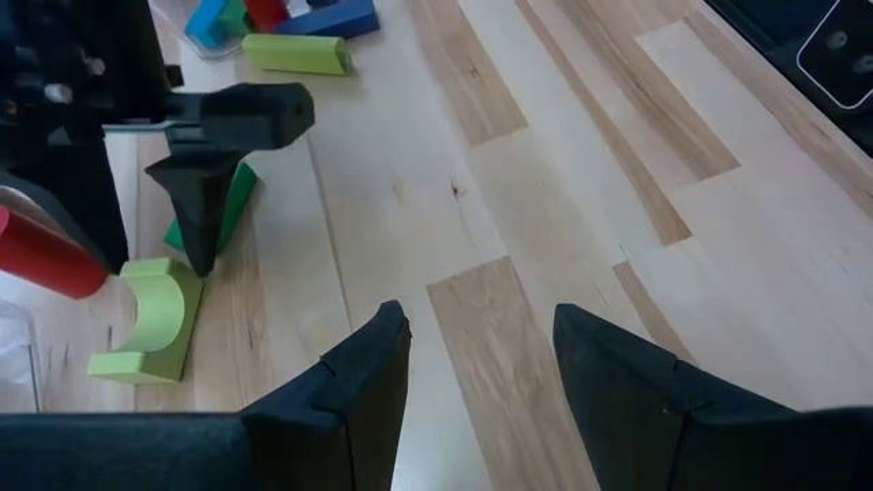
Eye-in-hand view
left or right the red cylinder near (x=41, y=257): left
viewer distance to the red cylinder near (x=41, y=257) (inches): 9.2
